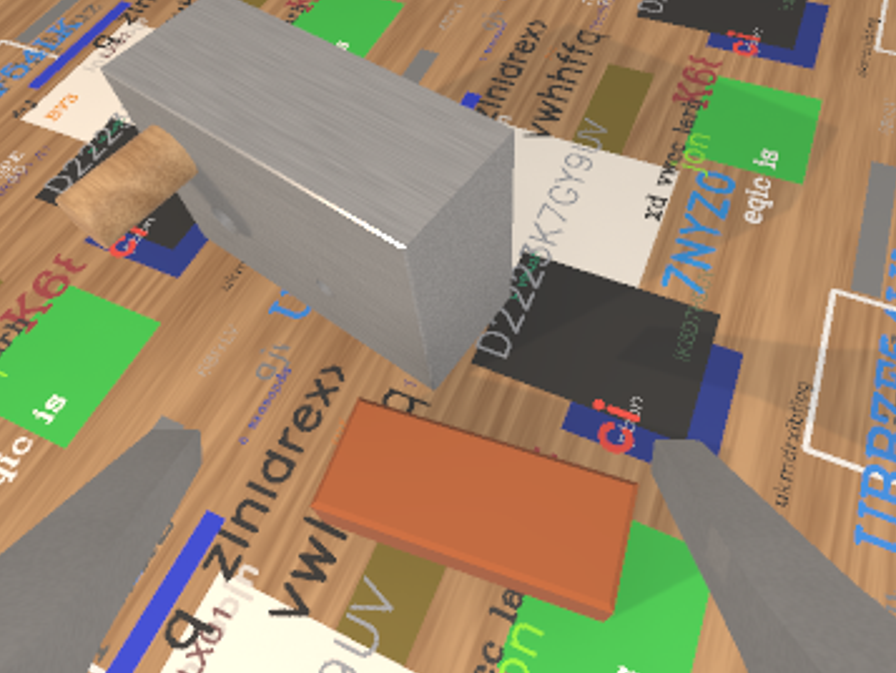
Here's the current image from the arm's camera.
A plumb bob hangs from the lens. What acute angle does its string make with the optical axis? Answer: ~28 degrees
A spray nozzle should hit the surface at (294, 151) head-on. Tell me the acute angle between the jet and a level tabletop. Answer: ~90 degrees
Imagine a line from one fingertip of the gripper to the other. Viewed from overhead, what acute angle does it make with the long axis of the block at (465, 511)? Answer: ~19 degrees
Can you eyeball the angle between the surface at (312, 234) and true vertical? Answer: ~0 degrees
